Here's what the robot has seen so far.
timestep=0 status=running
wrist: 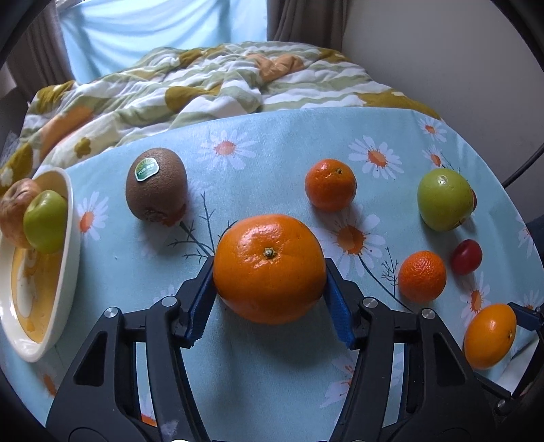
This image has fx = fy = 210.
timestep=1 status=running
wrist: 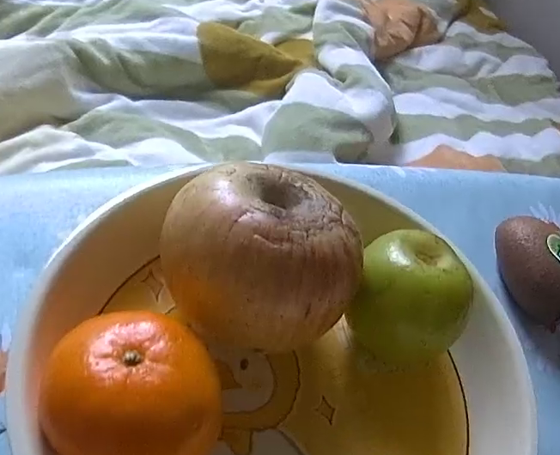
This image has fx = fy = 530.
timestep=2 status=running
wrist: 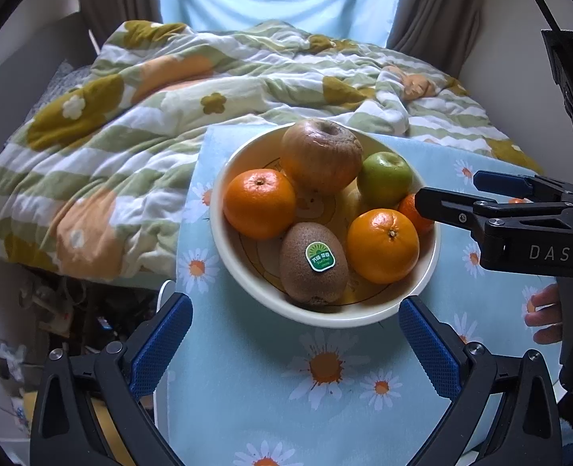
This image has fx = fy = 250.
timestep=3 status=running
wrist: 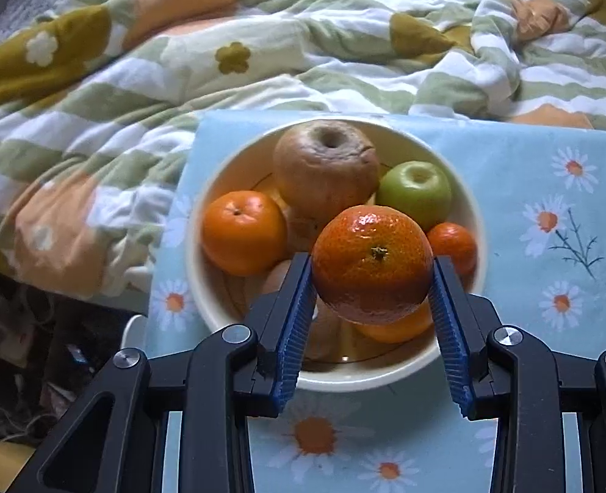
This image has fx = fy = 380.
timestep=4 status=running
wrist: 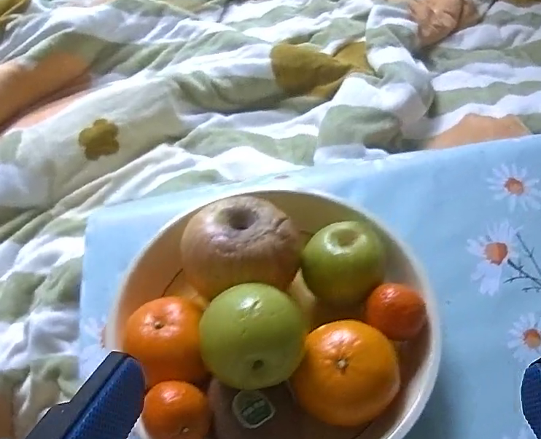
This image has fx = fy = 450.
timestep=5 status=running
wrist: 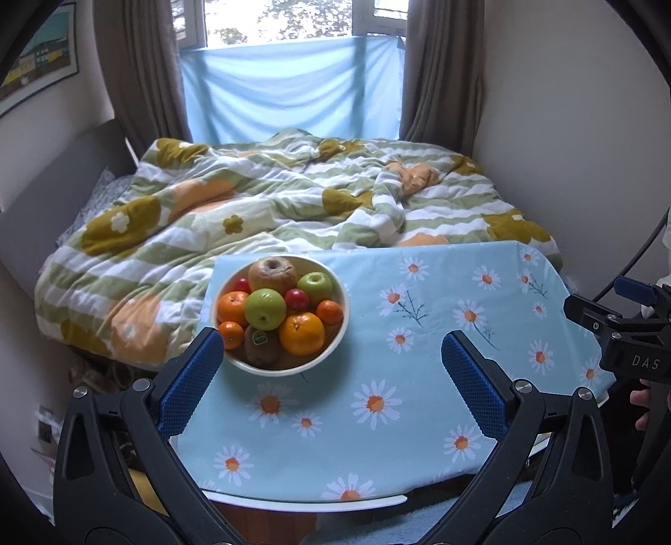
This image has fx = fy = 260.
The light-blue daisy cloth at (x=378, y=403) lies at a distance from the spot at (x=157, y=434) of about 293 millimeters.
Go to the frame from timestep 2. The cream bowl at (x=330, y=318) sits 149 millimeters from the camera.
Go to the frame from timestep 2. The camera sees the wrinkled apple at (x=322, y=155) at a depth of 176 millimeters.
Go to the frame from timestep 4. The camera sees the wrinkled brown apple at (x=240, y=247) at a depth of 243 millimeters.
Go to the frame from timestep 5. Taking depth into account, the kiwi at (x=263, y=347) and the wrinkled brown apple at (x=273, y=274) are 99 millimeters apart.
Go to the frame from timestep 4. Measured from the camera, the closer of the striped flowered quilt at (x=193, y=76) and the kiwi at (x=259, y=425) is the kiwi.
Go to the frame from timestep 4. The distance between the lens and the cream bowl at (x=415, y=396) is 217 millimeters.
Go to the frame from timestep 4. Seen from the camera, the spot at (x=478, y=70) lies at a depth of 748 millimeters.
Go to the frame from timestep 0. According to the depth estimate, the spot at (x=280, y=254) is 87 millimeters from the camera.
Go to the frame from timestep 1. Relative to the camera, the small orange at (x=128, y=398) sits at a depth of 134 millimeters.
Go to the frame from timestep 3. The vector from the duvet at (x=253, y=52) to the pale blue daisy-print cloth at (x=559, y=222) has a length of 562 millimeters.
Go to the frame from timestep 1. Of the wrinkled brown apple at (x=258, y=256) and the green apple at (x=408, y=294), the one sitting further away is the green apple.
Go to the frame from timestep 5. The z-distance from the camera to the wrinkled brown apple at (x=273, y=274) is 341 millimeters.
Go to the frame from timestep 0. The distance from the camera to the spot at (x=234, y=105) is 419 millimeters.
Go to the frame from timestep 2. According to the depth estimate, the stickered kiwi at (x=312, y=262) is 158 millimeters from the camera.
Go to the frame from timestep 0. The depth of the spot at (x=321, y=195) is 135 millimeters.
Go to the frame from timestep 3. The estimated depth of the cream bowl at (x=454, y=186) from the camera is 246 millimeters.
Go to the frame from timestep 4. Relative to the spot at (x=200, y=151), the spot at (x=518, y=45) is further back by 146 millimeters.
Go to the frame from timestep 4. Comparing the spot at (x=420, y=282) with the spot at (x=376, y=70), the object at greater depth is the spot at (x=376, y=70).
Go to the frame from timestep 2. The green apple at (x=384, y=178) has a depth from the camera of 191 millimeters.
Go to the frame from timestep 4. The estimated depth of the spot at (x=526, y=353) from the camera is 253 millimeters.
